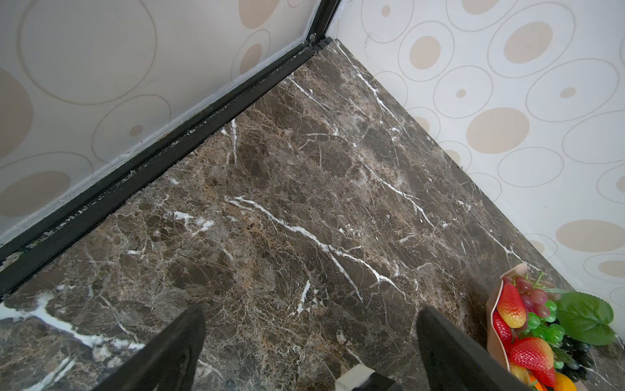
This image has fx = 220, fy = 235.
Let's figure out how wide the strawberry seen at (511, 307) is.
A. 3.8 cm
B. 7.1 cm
A
